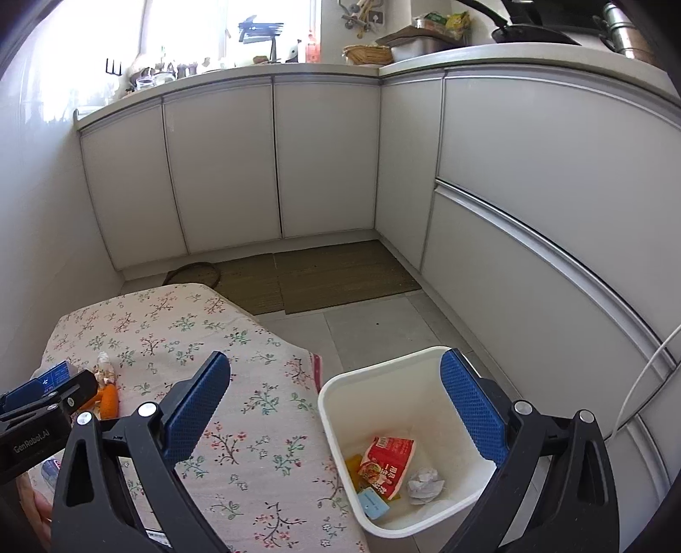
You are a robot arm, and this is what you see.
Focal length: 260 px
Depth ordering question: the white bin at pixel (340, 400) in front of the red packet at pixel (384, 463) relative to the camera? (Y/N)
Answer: Y
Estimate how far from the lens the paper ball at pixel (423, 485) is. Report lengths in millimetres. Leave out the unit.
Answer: 345
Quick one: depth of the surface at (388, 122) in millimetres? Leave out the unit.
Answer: 825
